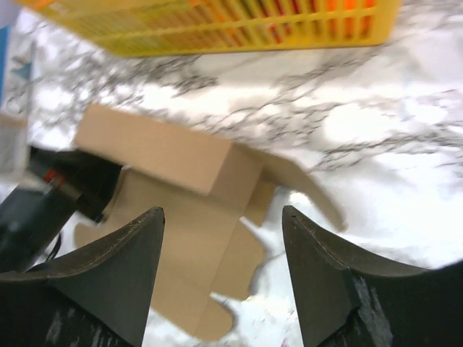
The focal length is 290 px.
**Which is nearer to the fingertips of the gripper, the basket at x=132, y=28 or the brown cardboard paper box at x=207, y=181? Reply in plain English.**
Of the basket and the brown cardboard paper box at x=207, y=181, the fingers are closer to the brown cardboard paper box.

